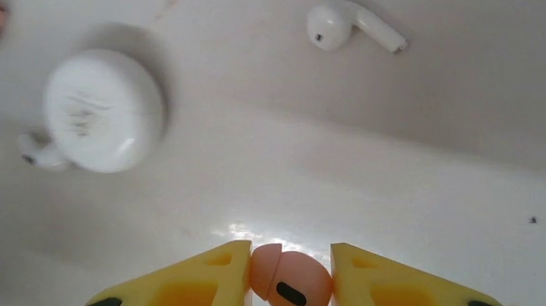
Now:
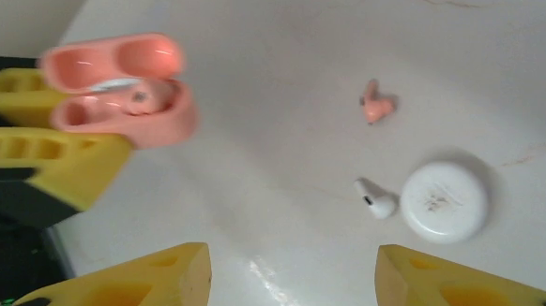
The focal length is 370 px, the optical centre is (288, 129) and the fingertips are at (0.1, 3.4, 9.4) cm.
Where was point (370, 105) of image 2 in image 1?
out of view
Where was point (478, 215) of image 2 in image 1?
[138, 111]
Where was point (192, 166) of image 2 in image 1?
out of view
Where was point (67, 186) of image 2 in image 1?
out of view
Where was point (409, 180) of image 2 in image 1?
[47, 104]
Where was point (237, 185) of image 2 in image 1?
out of view
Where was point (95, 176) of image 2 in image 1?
out of view
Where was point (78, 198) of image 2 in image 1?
out of view
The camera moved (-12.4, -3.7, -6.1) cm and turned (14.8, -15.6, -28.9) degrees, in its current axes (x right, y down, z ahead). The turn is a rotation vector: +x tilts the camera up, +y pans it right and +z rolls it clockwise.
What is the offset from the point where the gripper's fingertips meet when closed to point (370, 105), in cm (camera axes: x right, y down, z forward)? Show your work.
Same point in image 1: out of view, so can't triangulate
Depth ≈ 25.8 cm
Right of the camera = (x − centre x) × depth / focal length = (370 − 288) × 25.8 / 370 = 5.7 cm
Down from the camera = (y − centre y) × depth / focal length = (105 − 129) × 25.8 / 370 = -1.7 cm
From the fingertips = (right, down, depth) − fingertips = (5.7, -1.7, 25.8) − (0.1, 3.4, 9.4) = (5.6, -5.1, 16.4) cm
Between the fingers? no
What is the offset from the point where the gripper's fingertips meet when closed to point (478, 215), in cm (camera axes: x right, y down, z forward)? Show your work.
Same point in image 1: (138, 111)
Lens distortion: small
Corrected for the turn = (138, 111) rotated by (-14.8, 15.6, 28.9) degrees = (245, 160)
Parallax in x = 245 − 478 = -233 px
Pixels from centre = 245 − 288 = -43 px
Depth = (focal length × move right − pixels from centre × move ahead) / parallax = (370 × (-12.4) − (-43) × (-6.1)) / (-233) = (-4588 − 262.3) / (-233) = -4850.3 / (-233) = 20.8 cm
Right of the camera = (x − centre x) × depth / focal length = (478 − 288) × 20.8 / 370 = 10.7 cm
Down from the camera = (y − centre y) × depth / focal length = (215 − 129) × 20.8 / 370 = 4.8 cm
From the fingertips = (right, down, depth) − fingertips = (10.7, 4.8, 20.8) − (0.1, 3.4, 9.4) = (10.6, 1.4, 11.4) cm
Between the fingers? no
